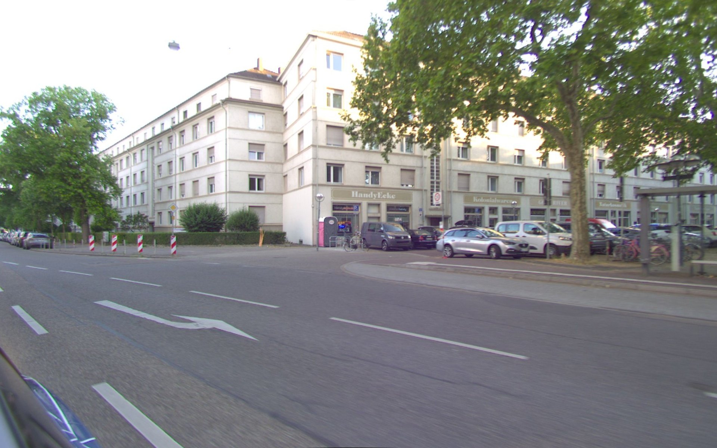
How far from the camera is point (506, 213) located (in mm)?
42141

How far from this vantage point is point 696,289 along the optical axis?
8806 millimetres

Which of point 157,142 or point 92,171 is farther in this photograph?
point 157,142

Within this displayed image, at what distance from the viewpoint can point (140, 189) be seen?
53.5m

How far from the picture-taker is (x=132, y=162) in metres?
56.3

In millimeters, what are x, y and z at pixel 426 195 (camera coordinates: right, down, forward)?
(6739, -2394, 34210)

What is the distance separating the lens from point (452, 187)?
35.5 meters

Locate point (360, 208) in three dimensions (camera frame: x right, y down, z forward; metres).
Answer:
(0.66, -1.13, 31.29)

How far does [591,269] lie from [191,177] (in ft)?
128

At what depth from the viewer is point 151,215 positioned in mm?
51271

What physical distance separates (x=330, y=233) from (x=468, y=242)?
44.2ft

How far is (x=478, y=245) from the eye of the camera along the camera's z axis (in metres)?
16.9

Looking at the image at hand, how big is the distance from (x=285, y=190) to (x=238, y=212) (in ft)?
16.4

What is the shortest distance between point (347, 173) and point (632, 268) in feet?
70.1

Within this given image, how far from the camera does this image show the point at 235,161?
35.7 m

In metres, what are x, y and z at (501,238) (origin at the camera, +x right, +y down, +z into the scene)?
(6.48, 0.66, 16.29)

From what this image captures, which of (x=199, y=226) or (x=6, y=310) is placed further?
(x=199, y=226)

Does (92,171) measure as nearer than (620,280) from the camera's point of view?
No

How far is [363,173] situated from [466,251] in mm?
15637

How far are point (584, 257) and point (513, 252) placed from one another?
255 centimetres

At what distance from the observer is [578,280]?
10346 millimetres

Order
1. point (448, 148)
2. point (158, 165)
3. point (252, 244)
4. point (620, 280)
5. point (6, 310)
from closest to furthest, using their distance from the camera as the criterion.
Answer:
point (6, 310) < point (620, 280) < point (252, 244) < point (448, 148) < point (158, 165)

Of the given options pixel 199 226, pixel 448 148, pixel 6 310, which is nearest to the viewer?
pixel 6 310
